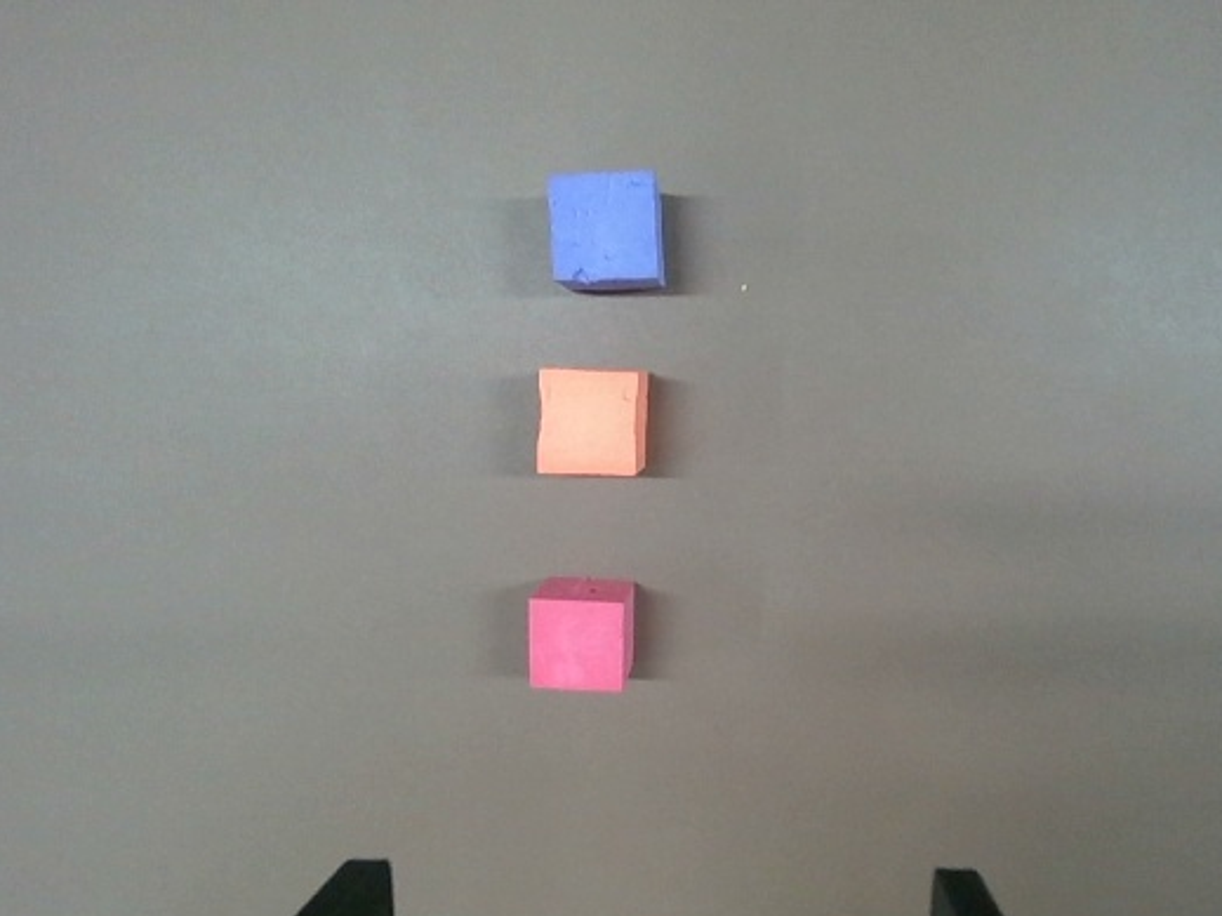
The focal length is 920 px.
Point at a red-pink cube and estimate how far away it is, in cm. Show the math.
Position in the image: (582, 636)
Opposite edges: (528, 634), (634, 634)
Apparent span = 634 − 528 = 106 px
Actual span ≈ 6.6 cm
Depth = focal length × actual span / apparent span = 920 × 6.6 / 106 = 57.3 cm
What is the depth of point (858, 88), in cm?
55.7
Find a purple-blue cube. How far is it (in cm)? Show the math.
Position in the image: (606, 229)
Opposite edges: (603, 173), (609, 291)
Apparent span = √((609 − 603)² + (291 − 173)²) = 118 px
Actual span ≈ 6.4 cm
Depth = focal length × actual span / apparent span = 920 × 6.4 / 118 = 49.9 cm
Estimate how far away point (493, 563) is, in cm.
62.3
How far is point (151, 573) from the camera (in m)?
0.626
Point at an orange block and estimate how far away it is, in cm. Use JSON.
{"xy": [592, 422], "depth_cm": 54.3}
